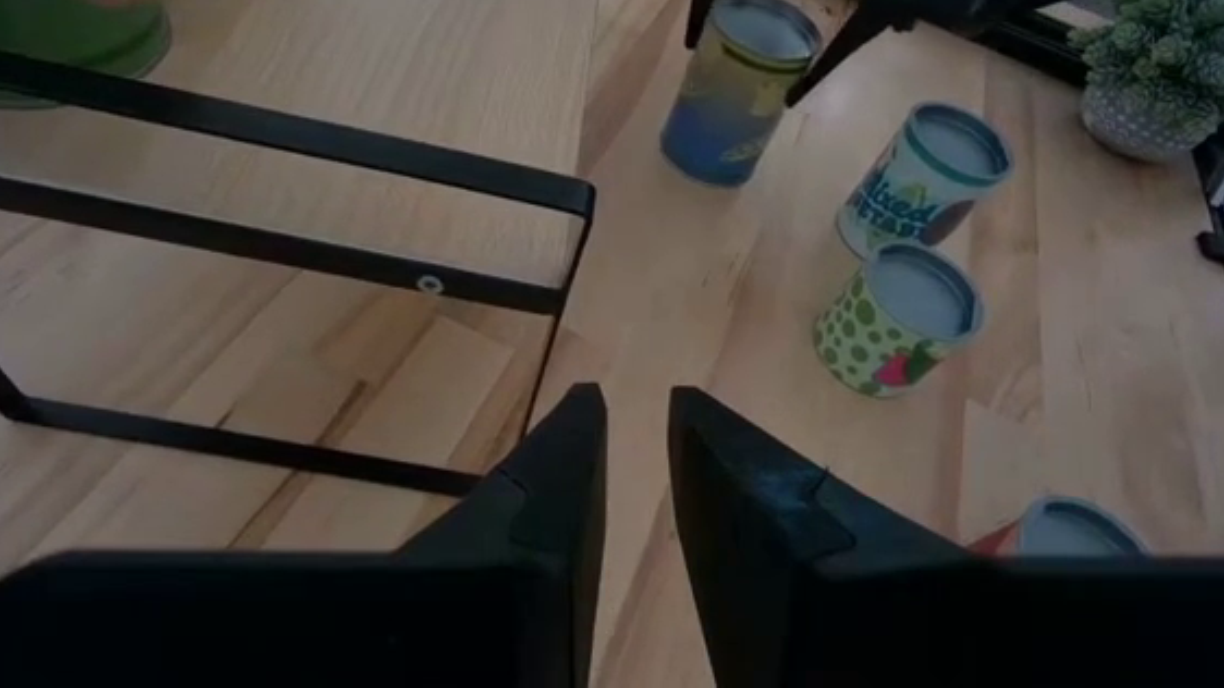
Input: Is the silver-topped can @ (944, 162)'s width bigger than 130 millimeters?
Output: no
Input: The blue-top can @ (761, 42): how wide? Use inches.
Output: approximately 2.5 inches
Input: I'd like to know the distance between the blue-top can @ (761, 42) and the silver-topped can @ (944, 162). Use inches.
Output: approximately 4.7 inches
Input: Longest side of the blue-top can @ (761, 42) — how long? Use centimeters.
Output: approximately 11.4 centimeters
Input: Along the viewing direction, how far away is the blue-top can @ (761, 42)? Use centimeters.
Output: approximately 39.0 centimeters
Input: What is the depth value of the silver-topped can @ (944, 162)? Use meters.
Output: approximately 0.383 meters
